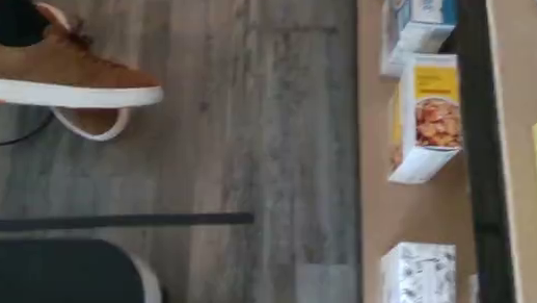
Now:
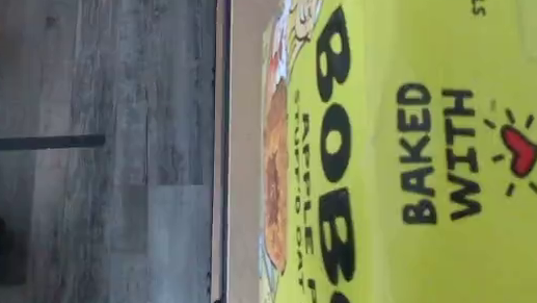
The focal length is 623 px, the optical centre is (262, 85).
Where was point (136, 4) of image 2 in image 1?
[280, 90]
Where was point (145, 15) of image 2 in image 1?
[289, 99]
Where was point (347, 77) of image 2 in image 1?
out of view
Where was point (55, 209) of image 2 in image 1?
[209, 284]
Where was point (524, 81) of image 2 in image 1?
out of view
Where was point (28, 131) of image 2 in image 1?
[185, 208]
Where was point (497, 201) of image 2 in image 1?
out of view
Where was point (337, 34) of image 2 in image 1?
out of view
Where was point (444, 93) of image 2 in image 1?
out of view
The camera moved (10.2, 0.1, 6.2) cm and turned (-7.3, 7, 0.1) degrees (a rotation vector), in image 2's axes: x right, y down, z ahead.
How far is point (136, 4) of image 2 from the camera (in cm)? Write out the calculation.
In image 1: (280, 90)
Lens distortion: small
Without the rotation = (280, 90) rotated by (7.3, -7, -0.1) degrees = (203, 10)
Shift in x = 203 − 136 = 67 px
Pixels from centre = 203 − 262 = -59 px
Depth = (focal length × move right − pixels from centre × move ahead) ÷ shift = (623 × 10.2 − (-59) × 6.2) ÷ 67 = (6354.6 − (-365.8)) ÷ 67 = 6720.4 ÷ 67 = 100.3 cm
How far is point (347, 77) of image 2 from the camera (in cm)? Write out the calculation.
In image 1: out of view, so can't triangulate
Depth ≈ 14.1 cm
